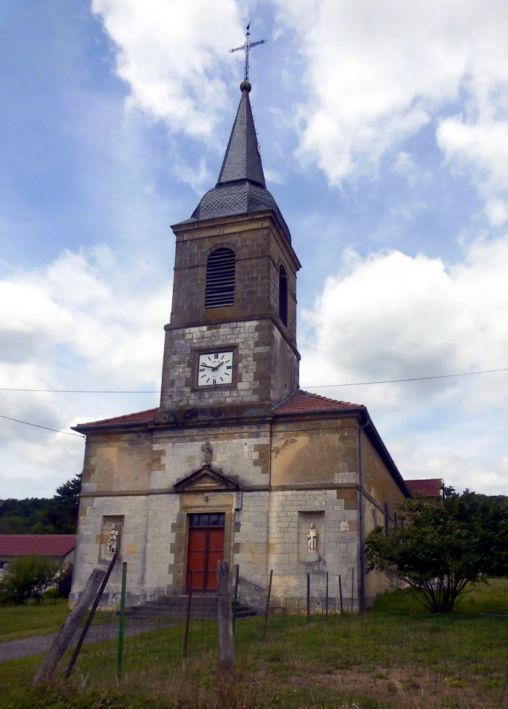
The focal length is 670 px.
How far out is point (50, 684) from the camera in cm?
840

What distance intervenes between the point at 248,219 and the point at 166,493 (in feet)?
31.9

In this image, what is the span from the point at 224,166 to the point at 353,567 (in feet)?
53.2

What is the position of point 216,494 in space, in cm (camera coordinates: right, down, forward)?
(-112, 419, 2002)

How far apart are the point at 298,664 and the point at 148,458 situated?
39.2 ft

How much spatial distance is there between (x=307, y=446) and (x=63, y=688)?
1220 centimetres

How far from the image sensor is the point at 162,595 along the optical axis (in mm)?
19484

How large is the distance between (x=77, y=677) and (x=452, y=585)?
10883 millimetres

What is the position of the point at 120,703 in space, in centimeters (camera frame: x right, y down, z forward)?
(-160, 416, 800)

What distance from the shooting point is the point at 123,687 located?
27.9 feet

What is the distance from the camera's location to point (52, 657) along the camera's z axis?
8789mm

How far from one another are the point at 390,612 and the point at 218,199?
15.3 metres

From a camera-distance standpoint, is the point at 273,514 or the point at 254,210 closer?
the point at 273,514

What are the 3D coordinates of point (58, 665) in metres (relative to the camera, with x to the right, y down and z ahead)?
(-2.58, 4.10, 8.84)

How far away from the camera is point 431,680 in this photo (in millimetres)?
9336

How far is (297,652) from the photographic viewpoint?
37.3 feet

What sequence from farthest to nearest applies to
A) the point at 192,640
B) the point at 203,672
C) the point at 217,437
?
the point at 217,437 → the point at 192,640 → the point at 203,672

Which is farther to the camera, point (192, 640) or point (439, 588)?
point (439, 588)

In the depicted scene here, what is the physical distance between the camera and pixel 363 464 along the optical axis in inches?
793

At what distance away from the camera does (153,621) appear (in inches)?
666

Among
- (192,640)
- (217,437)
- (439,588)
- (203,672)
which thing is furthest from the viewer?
(217,437)

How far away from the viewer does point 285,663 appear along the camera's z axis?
34.2 feet
